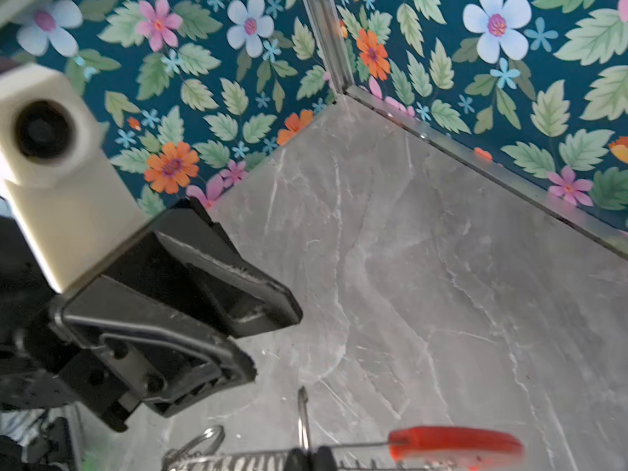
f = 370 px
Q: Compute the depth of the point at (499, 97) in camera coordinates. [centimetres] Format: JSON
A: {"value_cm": 49.6}
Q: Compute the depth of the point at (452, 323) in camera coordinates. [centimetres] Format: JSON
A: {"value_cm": 45.1}
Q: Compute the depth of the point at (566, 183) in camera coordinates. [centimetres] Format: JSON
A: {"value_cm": 48.7}
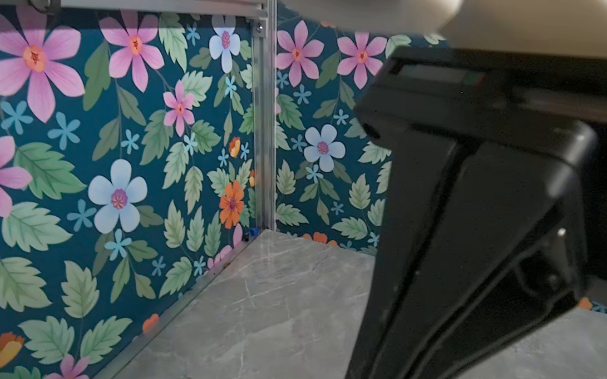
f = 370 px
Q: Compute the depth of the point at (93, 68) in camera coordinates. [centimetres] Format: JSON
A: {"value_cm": 44.1}
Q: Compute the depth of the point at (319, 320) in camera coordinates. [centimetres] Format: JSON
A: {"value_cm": 55.3}
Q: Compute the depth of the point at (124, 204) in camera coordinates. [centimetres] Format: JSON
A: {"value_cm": 50.0}
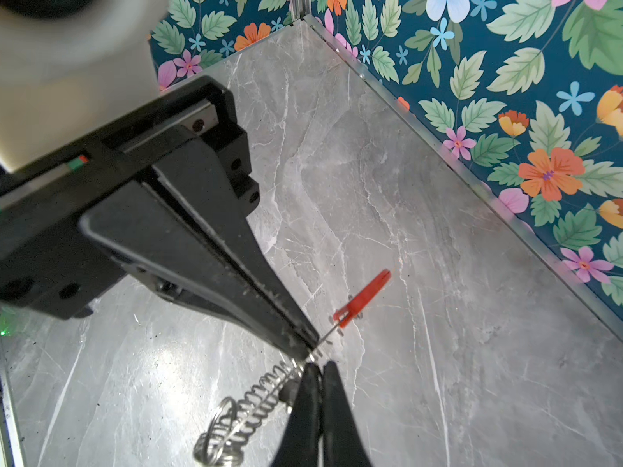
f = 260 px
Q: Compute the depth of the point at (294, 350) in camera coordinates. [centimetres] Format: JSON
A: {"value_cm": 9.2}
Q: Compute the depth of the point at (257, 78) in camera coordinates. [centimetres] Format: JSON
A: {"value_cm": 52.8}
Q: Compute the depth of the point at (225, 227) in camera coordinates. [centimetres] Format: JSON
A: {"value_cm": 9.3}
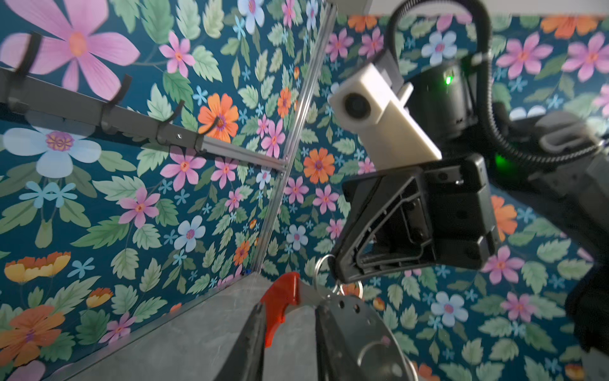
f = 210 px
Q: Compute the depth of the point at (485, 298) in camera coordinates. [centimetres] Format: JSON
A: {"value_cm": 58.4}
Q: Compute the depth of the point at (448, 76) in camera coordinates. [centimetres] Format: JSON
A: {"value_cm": 18.8}
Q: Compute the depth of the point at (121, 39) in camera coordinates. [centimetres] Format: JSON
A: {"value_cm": 29.9}
